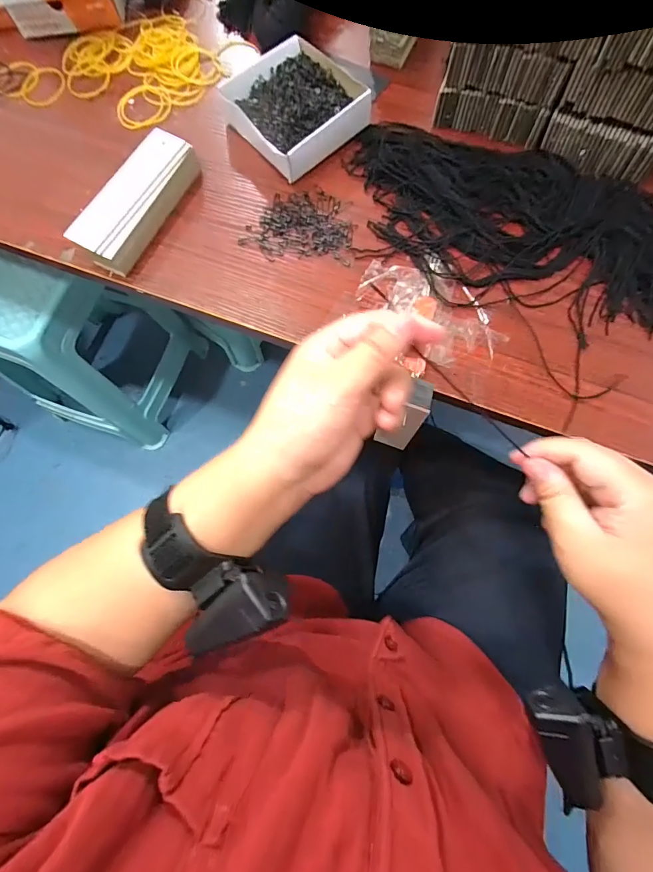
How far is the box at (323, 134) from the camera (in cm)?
36.5
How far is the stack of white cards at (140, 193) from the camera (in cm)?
34.5
